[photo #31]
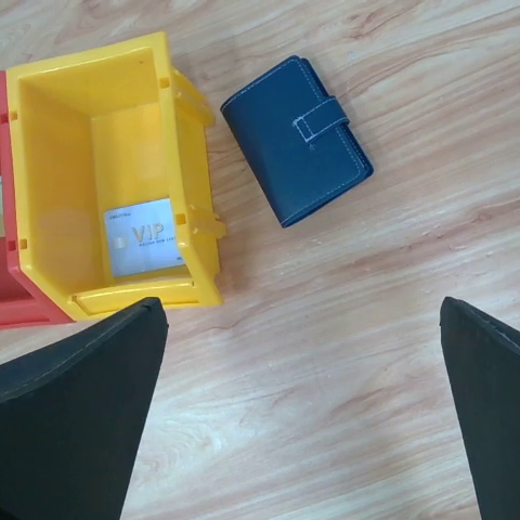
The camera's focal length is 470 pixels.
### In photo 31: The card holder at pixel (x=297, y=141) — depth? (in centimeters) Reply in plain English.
It's roughly 33.1 centimeters from the lens.

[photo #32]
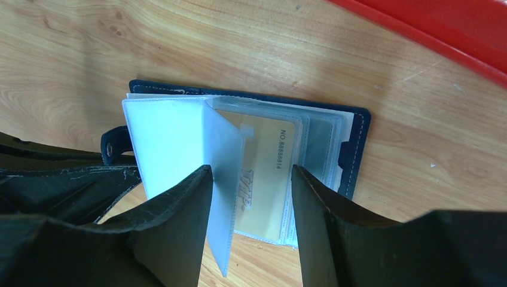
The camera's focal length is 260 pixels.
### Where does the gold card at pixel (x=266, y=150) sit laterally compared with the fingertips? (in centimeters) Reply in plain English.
Close to 1.5 centimeters to the right.

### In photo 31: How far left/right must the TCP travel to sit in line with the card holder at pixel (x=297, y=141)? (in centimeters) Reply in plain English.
Best guess: 0.2 centimeters to the right.

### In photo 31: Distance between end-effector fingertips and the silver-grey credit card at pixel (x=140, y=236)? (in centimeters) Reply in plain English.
roughly 25.3 centimeters

